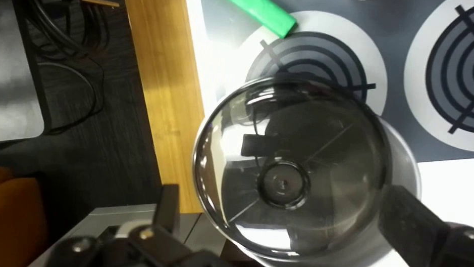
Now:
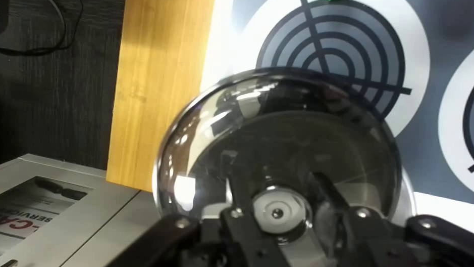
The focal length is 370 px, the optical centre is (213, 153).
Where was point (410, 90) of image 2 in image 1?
[374, 85]
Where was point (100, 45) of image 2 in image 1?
[127, 95]
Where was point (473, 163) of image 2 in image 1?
[450, 126]
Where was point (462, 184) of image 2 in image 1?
[448, 145]
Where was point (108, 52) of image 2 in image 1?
[136, 99]
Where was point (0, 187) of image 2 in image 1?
hidden
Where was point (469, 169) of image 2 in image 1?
[449, 132]
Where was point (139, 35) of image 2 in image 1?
[156, 79]
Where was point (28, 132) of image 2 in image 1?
[91, 189]
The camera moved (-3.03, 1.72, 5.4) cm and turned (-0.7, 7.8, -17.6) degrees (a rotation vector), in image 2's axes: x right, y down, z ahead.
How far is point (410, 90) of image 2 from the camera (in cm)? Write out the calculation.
In image 1: (374, 85)
Lens distortion: small
Corrected for the turn = (374, 85) rotated by (0.7, -7.8, 17.6) degrees = (331, 126)
Disparity in x = 331 - 410 = -79 px
Pixels from centre = 331 - 213 = 118 px
Depth = (focal length · move right - pixels from centre · move ahead) / disparity = (370 · (-3.03) - 118 · 5.4) / (-79) = (-1121.1 - 637.2) / (-79) = -1758.3 / (-79) = 22.3 cm
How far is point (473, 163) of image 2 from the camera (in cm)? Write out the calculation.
In image 1: (450, 126)
Lens distortion: small
Corrected for the turn = (450, 126) rotated by (0.7, -7.8, 17.6) degrees = (383, 184)
Disparity in x = 383 - 473 = -90 px
Pixels from centre = 383 - 213 = 170 px
Depth = (focal length · move right - pixels from centre · move ahead) / disparity = (370 · (-3.03) - 170 · 5.4) / (-90) = (-1121.1 - 918) / (-90) = -2039.1 / (-90) = 22.7 cm
